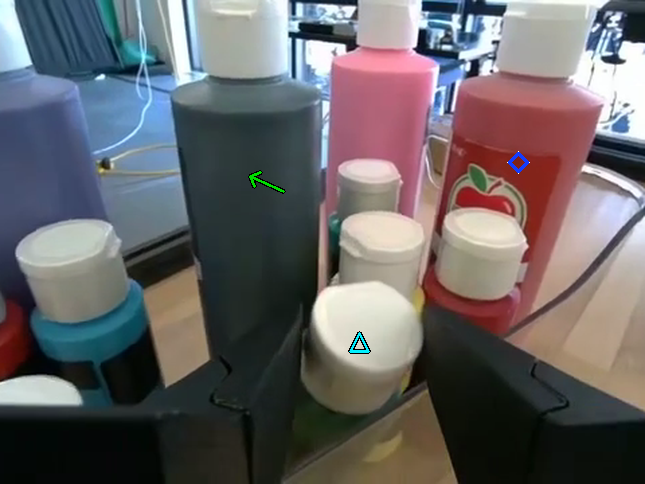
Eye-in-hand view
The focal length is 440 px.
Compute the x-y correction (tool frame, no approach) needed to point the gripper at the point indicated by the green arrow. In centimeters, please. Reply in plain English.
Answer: You'd go 3.1 cm to the left and 3.0 cm up.
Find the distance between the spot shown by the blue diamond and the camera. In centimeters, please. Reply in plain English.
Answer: About 14.8 cm.
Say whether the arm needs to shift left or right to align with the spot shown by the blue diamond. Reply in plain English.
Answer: That's right.
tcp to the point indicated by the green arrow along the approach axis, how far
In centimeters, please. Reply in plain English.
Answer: Around 3.6 cm to go.
